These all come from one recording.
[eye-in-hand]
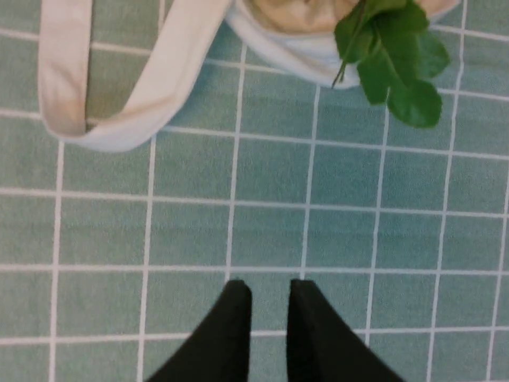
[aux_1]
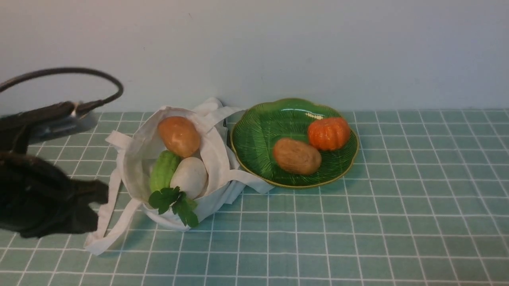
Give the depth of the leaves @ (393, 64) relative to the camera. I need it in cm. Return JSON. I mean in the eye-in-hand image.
{"estimate_cm": 22.7}

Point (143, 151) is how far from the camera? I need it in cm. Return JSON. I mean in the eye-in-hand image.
{"estimate_cm": 26.7}

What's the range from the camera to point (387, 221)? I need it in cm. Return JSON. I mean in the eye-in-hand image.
{"estimate_cm": 30.5}

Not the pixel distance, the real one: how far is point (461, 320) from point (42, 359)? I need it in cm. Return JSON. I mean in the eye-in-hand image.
{"estimate_cm": 26.3}

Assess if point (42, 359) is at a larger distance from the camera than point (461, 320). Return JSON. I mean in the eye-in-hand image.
{"estimate": false}

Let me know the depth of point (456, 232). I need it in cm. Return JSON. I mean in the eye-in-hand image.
{"estimate_cm": 31.7}

